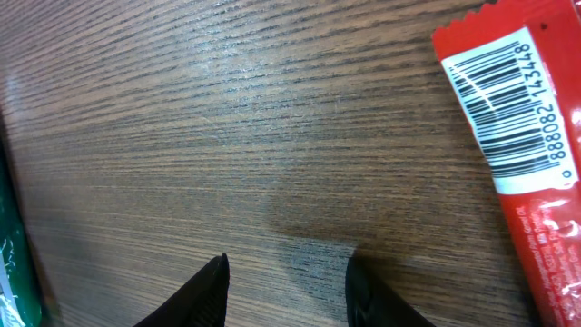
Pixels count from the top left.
My fingers reach the red stick packet once I move 4 cm right, 7 cm up and 1 cm back.
